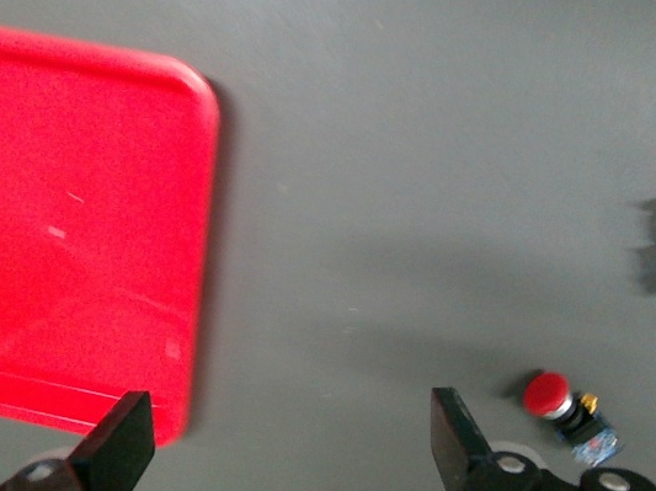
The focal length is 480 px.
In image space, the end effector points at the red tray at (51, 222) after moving up.
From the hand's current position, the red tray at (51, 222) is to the left.
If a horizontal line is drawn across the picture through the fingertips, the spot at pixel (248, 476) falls below it.
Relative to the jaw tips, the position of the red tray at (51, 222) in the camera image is higher.
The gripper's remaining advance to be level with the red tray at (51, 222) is 250 millimeters.
